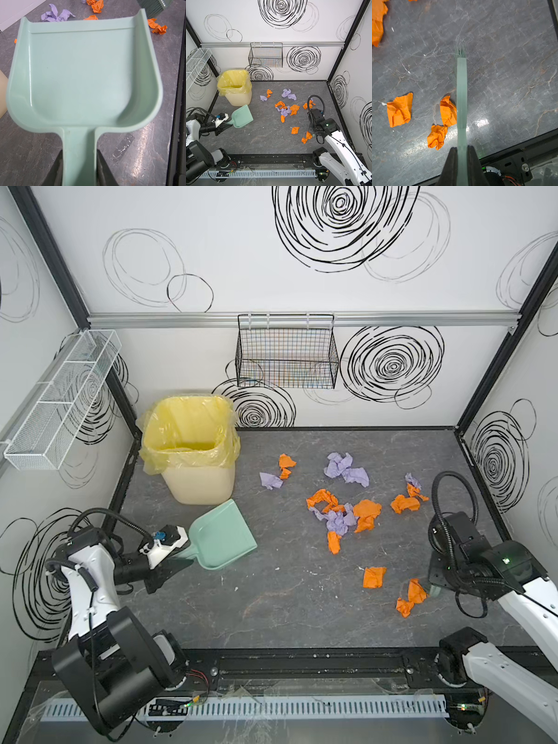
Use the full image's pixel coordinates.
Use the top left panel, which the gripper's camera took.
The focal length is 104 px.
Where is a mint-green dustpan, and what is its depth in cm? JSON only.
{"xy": [82, 72], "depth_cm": 12.2}
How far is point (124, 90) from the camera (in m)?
0.115
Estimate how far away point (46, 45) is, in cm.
13.0
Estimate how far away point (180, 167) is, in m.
0.207
